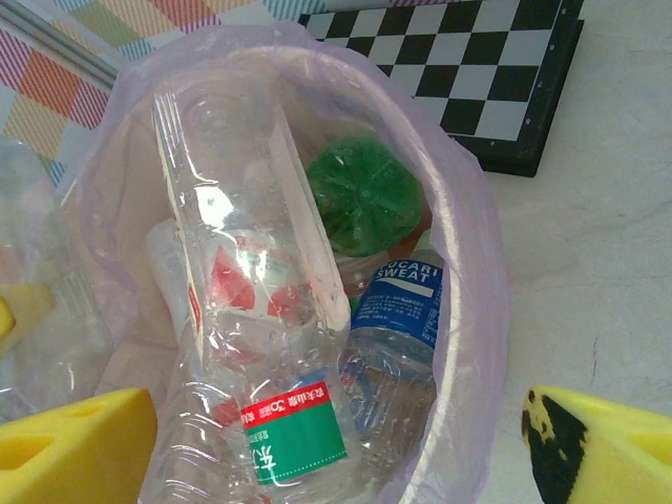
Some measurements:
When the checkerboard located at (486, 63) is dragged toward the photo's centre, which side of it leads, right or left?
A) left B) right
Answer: A) left
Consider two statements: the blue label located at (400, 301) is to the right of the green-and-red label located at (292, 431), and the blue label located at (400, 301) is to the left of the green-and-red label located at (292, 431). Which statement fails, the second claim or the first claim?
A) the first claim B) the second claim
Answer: B) the second claim
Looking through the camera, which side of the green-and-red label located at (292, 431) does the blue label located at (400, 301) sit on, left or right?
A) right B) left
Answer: A) right
